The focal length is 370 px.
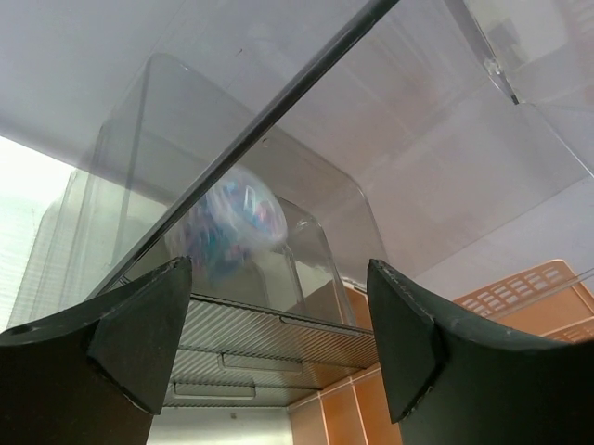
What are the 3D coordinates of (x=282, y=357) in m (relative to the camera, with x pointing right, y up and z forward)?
(-0.005, -0.098, 0.271)

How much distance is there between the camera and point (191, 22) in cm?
28.1

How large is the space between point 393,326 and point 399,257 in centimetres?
52.7

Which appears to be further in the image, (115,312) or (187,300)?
(187,300)

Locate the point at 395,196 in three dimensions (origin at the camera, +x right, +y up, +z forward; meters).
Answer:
(0.141, 0.040, 0.485)

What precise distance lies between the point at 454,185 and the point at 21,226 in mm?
484

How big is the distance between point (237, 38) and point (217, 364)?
25.4cm

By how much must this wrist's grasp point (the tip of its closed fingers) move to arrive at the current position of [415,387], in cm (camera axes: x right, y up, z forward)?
(3.6, -2.3, -6.0)

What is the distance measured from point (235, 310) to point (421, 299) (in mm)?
126

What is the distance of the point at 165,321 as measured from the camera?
4.77 inches

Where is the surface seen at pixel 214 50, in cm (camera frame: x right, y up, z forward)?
(-6.2, 14.6, 30.0)

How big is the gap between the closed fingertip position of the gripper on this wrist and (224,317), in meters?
0.072

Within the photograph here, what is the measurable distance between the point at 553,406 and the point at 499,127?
45.7cm

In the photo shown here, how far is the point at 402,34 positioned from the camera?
31.9 cm

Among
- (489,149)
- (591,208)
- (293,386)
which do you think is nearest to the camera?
(293,386)

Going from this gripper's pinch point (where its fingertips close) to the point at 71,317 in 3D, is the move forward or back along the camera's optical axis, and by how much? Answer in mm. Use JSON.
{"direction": "back", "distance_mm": 65}

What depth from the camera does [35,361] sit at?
61mm

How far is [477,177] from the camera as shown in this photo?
0.488 meters

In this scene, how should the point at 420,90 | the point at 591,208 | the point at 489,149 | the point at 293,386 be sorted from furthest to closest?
1. the point at 591,208
2. the point at 489,149
3. the point at 420,90
4. the point at 293,386

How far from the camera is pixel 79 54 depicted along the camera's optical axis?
0.286m

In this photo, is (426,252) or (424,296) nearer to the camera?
(424,296)

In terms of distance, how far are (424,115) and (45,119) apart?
1.215ft

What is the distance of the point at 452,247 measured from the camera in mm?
619

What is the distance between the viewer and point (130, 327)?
0.313 ft

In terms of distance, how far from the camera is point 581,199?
1.802ft

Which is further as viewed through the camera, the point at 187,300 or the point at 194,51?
the point at 194,51

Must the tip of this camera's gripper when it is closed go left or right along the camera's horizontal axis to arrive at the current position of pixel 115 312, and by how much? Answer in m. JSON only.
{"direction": "left", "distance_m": 0.037}
